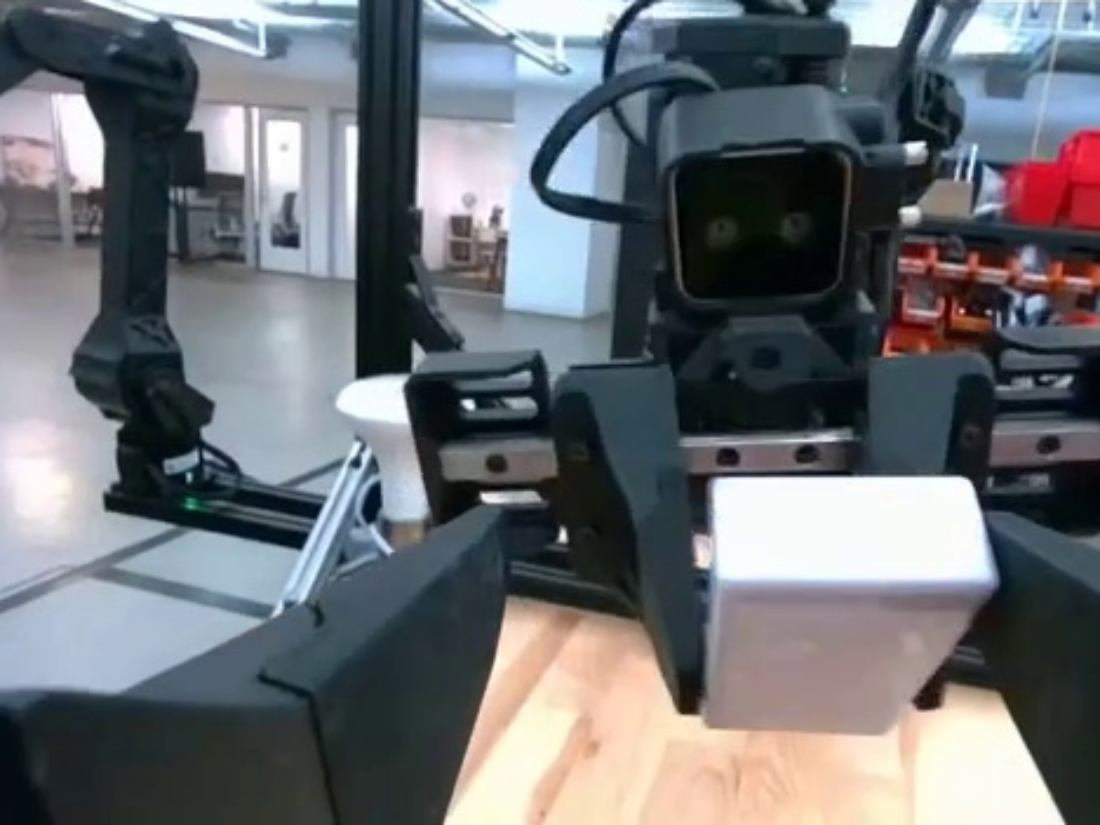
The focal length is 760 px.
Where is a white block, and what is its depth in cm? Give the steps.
Pixel: (854, 574)
Endpoints: (711, 605), (981, 605)
Size in the image = 981 - 711 = 270 px
True size ~ 3.4 cm
Distance = focal length * true size / size in the image = 760 * 3.4 / 270 = 9.6 cm
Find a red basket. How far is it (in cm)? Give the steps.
Pixel: (1037, 179)
Endpoints: (1036, 163), (1036, 224)
Size in the image = 224 - 163 = 61 px
True size ~ 15.9 cm
Distance = focal length * true size / size in the image = 760 * 15.9 / 61 = 198.1 cm
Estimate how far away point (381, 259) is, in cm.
57.3
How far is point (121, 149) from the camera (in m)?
0.621
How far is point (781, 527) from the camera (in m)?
0.097
